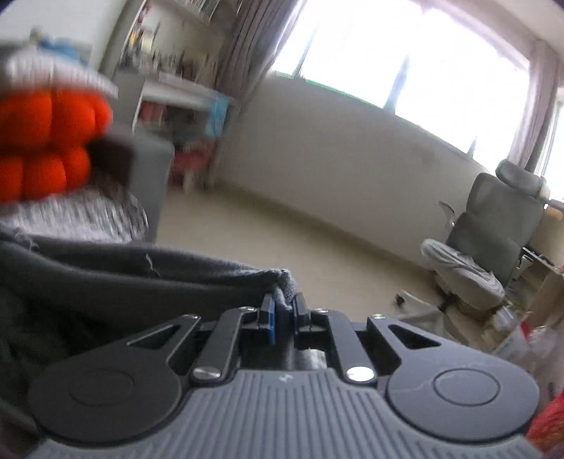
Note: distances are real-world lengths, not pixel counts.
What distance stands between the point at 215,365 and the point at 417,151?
216.7cm

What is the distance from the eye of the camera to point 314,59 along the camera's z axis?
5.836ft

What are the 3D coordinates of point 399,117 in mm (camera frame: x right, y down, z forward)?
(914, -916, 1769)

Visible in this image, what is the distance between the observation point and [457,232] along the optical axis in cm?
129.8

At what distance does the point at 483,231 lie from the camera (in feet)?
3.851

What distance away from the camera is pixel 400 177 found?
1.897 metres

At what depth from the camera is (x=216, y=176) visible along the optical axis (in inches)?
81.43

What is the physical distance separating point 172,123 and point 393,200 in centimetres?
179.4

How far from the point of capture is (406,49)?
1.578m

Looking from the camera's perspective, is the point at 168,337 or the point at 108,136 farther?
the point at 108,136

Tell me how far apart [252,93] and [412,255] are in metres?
1.871

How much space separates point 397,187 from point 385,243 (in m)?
0.476

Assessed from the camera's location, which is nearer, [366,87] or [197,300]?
[197,300]

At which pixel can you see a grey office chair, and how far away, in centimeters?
(494, 233), 112.5 centimeters

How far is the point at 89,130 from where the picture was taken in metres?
0.458

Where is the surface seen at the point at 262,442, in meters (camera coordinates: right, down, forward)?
(-0.004, 0.040, 0.038)

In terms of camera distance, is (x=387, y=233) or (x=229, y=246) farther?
(x=387, y=233)

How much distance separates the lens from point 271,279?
0.158 metres
